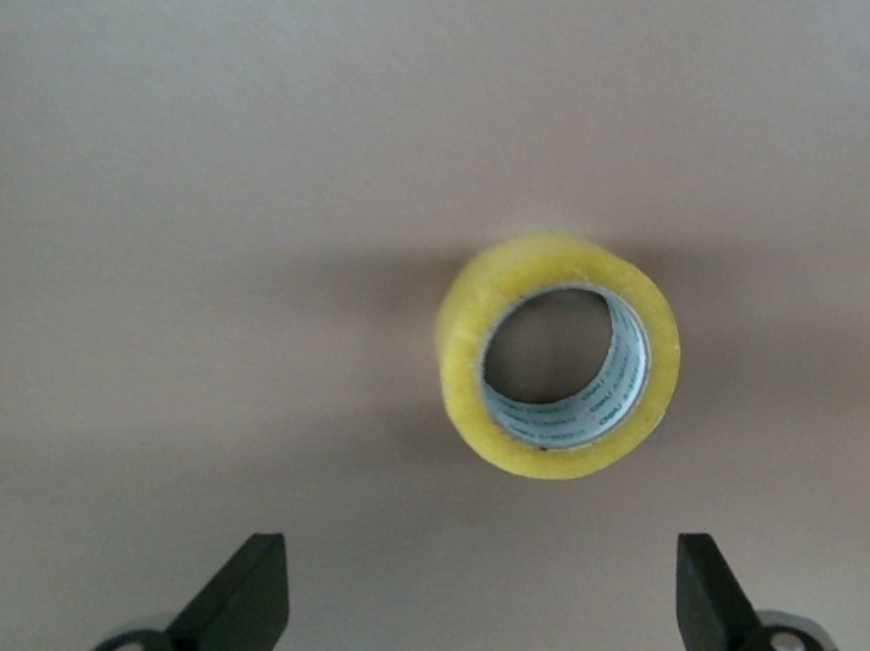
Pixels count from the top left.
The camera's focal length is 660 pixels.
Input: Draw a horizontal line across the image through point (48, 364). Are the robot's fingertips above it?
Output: No.
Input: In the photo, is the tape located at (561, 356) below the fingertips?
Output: No.
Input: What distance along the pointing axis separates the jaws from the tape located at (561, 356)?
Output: That'd be 18.3 centimeters.
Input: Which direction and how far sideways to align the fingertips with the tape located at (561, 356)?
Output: 2.9 centimeters right, roughly.
